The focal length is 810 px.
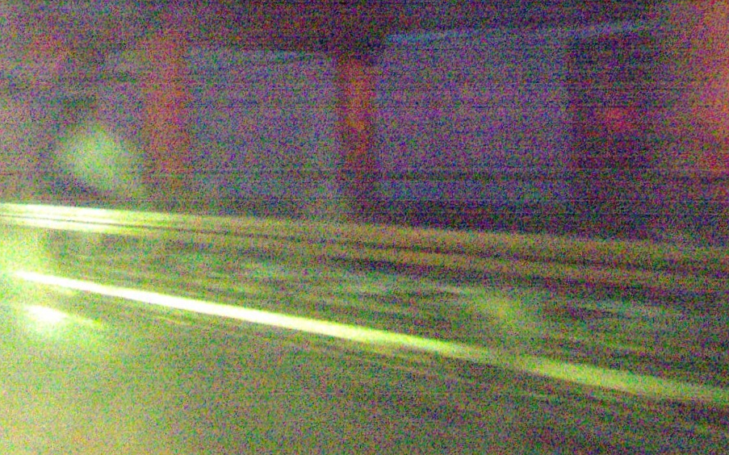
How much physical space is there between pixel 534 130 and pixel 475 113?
262cm

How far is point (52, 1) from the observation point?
68.0 ft

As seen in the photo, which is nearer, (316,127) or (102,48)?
(102,48)

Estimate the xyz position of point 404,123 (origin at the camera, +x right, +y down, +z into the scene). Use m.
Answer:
(1.68, -4.22, 33.50)

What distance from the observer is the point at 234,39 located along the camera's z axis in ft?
67.0

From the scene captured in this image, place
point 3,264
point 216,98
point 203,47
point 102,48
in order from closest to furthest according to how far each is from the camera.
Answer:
point 3,264 → point 203,47 → point 102,48 → point 216,98

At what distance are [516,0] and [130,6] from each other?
9528mm

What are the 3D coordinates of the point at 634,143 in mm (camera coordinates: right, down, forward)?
(10839, -3293, 32209)

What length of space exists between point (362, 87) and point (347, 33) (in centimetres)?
499

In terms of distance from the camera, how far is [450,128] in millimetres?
31933

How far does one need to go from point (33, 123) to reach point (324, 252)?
2133 inches

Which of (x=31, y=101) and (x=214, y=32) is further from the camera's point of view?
(x=31, y=101)

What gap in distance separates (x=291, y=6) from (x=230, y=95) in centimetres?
2307

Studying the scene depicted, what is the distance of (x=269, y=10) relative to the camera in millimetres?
19044

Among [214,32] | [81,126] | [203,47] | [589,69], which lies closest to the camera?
[214,32]

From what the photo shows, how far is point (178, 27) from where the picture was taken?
19.1 meters

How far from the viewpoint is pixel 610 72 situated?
89.5ft

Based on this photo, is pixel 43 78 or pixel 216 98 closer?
pixel 216 98

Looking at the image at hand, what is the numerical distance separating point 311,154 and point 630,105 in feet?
51.1

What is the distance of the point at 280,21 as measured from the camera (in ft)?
64.3

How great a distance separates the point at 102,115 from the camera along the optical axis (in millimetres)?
49559

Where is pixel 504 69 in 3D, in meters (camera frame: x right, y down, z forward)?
(5.29, -5.79, 30.04)

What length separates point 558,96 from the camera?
93.9 ft
